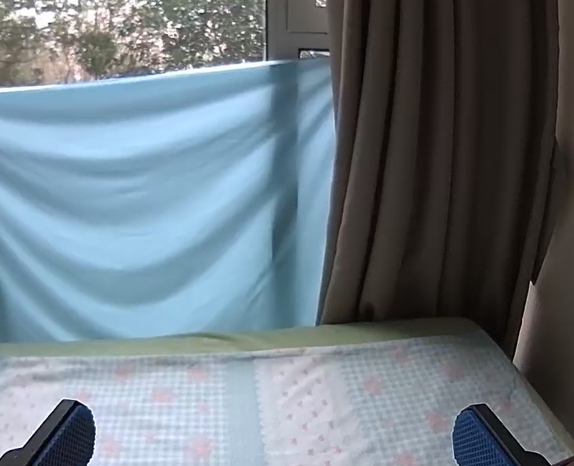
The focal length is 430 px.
> farther from camera: the surface at column 560, row 137 or the surface at column 466, row 245?
the surface at column 466, row 245
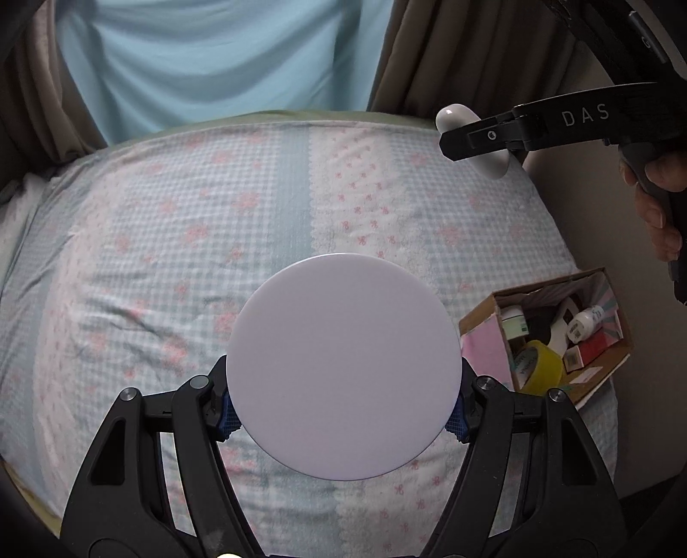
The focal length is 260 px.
> farther from camera: the surface at column 363, row 66 or the surface at column 548, row 116?
the surface at column 363, row 66
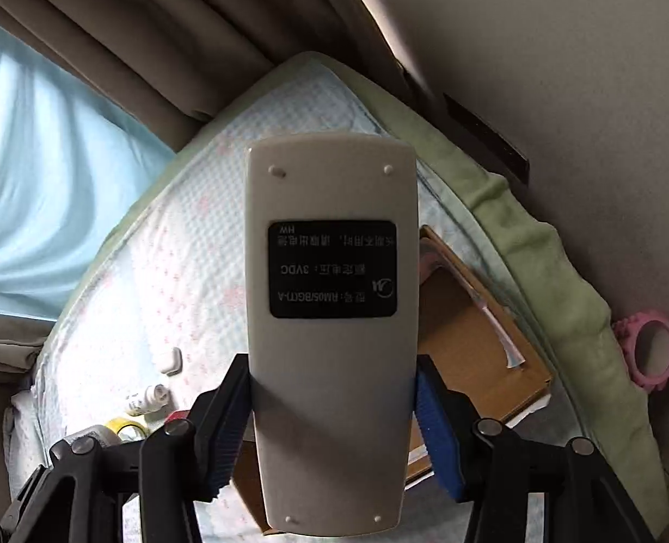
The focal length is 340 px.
> farther from camera: the surface at column 419, row 463 or the surface at column 488, row 334?
the surface at column 488, row 334
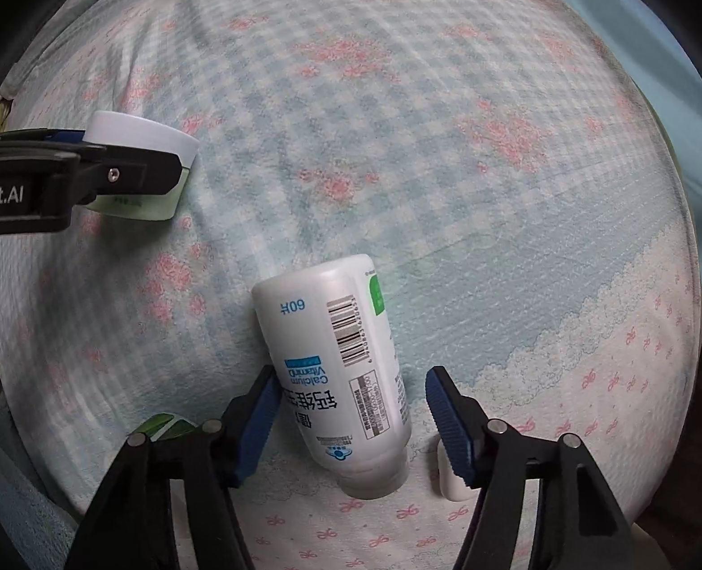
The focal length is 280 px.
> farther from camera: the surface at column 140, row 169 or the surface at column 197, row 404?
the surface at column 197, row 404
